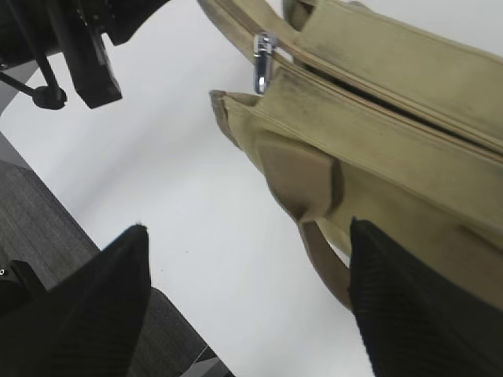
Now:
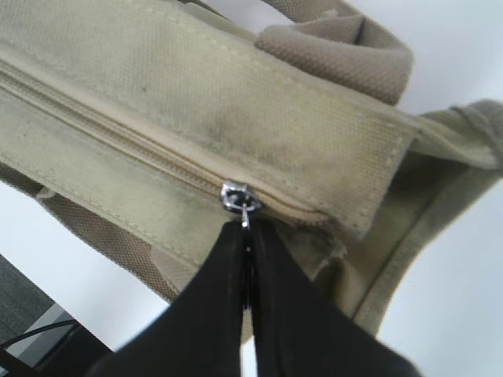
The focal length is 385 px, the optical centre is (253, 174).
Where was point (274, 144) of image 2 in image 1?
out of view
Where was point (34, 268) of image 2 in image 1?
[207, 311]
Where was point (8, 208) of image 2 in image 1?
[192, 255]
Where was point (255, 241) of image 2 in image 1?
on the gripper
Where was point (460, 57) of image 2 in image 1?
out of view
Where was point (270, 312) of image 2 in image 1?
on the gripper
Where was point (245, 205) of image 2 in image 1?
out of view
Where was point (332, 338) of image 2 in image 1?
on the gripper
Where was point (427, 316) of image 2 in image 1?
out of view
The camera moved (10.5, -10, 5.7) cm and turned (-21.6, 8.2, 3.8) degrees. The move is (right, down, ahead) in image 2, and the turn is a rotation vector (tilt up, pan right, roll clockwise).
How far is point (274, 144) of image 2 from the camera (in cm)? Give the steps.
Same point in image 1: out of view, so can't triangulate
Estimated depth ≈ 10.9 cm
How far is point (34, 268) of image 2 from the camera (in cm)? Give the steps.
Same point in image 1: (207, 311)
Lens distortion: small
Corrected for the turn = (207, 311) rotated by (21.6, -8.2, -3.8) degrees = (158, 166)
Shift in x = 158 − 34 = 124 px
Pixels from centre = 158 − 253 = -95 px
Depth = (focal length × move right − pixels from centre × move ahead) ÷ shift = (385 × 10.5 − (-95) × 5.7) ÷ 124 = (4042.5 − (-541.5)) ÷ 124 = 4584 ÷ 124 = 37.0 cm
